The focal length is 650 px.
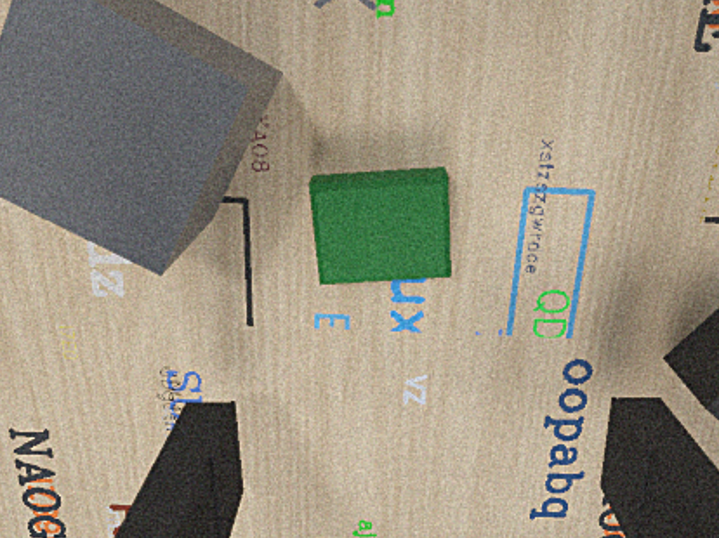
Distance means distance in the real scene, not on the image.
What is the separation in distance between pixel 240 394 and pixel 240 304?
0.98 inches

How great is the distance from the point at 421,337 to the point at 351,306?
19 millimetres

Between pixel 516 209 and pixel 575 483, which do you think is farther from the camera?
pixel 575 483

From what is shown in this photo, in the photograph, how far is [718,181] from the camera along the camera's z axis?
143 millimetres

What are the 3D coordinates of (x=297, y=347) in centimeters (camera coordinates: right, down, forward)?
(-1.5, 1.9, 16.1)

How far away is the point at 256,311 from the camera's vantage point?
0.16 m

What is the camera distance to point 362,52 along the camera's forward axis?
0.14 metres

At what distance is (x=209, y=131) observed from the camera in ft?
0.35

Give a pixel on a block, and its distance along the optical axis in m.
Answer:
[381, 224], 0.137 m

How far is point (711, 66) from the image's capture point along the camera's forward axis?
0.14 meters

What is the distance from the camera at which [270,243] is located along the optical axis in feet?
0.50

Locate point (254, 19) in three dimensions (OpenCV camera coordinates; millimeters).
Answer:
(-21, -51, 135)

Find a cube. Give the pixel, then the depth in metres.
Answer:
[113,115], 0.107 metres

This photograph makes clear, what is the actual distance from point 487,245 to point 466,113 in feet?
0.10

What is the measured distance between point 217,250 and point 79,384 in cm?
5.2

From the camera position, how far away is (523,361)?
0.16 m

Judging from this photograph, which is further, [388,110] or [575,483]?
[575,483]

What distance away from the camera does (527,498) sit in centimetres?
17.4

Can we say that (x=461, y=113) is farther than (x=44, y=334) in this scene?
No
